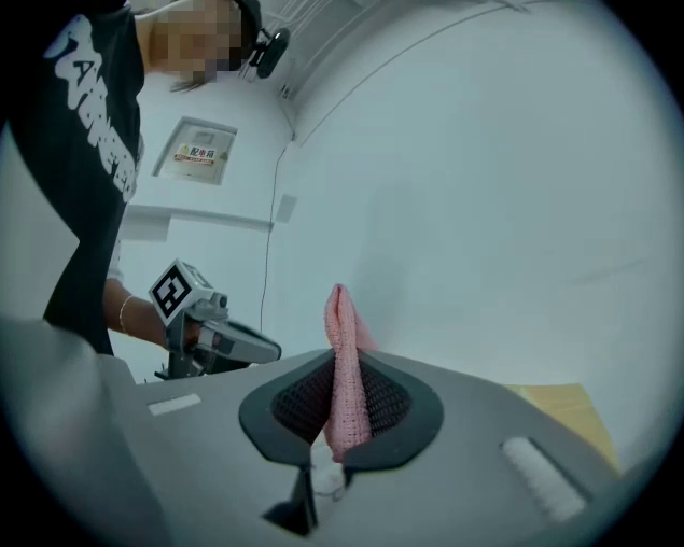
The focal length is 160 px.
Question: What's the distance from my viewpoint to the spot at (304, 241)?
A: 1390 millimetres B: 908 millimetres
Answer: B

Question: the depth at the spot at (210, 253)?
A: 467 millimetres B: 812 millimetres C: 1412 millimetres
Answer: B

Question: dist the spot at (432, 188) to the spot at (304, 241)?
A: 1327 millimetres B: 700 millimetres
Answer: B

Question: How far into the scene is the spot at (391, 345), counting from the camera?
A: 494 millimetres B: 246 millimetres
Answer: A

